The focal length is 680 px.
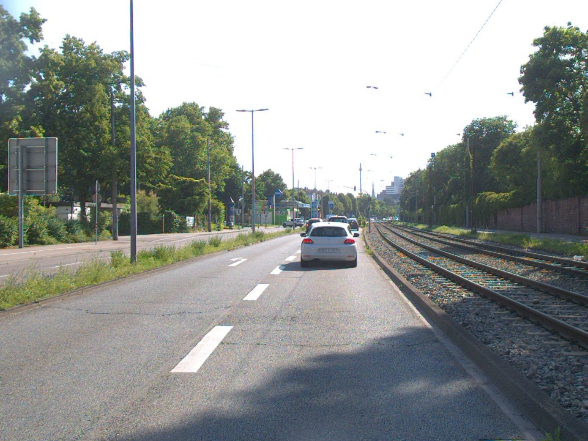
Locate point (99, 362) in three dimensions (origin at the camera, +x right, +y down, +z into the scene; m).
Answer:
(-2.09, 1.46, 7.52)

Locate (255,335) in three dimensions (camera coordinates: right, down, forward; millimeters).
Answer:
(-519, 1469, 9216)

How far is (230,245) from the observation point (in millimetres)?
33666

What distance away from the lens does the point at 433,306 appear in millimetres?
10960

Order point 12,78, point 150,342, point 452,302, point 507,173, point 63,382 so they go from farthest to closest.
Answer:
point 507,173 > point 12,78 > point 452,302 > point 150,342 > point 63,382

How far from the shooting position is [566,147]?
4305cm

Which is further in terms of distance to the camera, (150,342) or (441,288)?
(441,288)

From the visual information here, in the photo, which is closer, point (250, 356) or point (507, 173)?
point (250, 356)

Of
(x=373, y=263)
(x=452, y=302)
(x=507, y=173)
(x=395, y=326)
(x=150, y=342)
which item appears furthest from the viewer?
(x=507, y=173)

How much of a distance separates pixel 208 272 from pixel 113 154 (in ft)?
107

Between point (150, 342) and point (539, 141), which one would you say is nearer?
point (150, 342)

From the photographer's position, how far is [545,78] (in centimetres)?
4147

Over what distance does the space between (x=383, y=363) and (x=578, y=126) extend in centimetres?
3718

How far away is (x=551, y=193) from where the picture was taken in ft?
155

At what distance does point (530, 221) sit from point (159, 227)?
38.7 metres

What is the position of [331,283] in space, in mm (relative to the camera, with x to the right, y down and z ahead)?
(893, 1448, 16326)

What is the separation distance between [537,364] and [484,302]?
17.1 ft

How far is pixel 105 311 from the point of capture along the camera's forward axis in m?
11.5

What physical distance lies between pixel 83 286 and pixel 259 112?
34182mm

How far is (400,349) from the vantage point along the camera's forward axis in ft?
26.7

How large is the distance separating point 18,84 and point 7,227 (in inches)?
545

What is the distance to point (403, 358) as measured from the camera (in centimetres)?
771

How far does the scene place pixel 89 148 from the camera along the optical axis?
2093 inches
